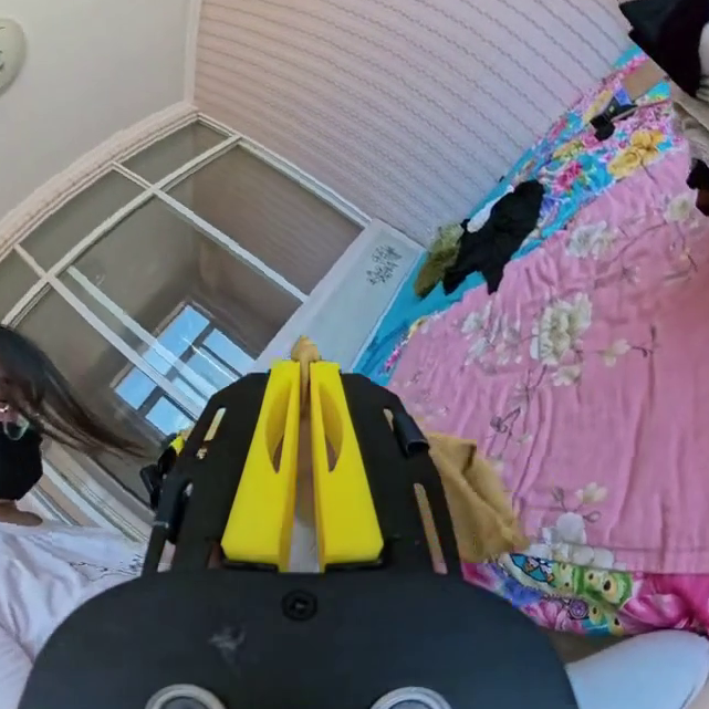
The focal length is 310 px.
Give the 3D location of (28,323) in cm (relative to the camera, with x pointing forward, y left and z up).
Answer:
(112.3, 182.4, 19.7)

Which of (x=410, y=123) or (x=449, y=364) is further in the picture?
(x=410, y=123)

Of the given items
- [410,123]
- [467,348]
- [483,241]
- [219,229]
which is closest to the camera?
[467,348]

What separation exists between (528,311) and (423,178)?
4.944 feet

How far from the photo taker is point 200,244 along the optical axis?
1.765m

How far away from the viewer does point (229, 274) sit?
1785mm

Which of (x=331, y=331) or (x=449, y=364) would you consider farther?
(x=331, y=331)

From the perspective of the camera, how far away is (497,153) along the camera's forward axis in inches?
57.40

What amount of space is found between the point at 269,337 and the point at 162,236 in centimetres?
99.1

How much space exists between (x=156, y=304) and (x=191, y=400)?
642mm

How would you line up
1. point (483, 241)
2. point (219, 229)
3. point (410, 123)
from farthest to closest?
point (219, 229)
point (410, 123)
point (483, 241)

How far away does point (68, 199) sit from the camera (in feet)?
4.542

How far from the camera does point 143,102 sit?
60.03 inches

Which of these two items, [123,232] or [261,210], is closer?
[123,232]

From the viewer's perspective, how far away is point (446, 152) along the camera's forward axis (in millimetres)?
1589

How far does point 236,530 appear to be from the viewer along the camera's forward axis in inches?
2.26

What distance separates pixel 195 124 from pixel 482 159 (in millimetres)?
2254

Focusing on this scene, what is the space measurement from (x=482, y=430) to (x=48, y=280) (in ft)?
7.106

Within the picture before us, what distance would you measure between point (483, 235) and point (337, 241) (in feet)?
3.892

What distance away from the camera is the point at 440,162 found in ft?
5.438

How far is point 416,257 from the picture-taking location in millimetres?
2102

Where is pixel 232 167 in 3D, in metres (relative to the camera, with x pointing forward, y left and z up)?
(2.006, 0.876, 1.438)

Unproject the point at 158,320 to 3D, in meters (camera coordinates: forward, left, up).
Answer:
(1.515, 1.090, 0.201)
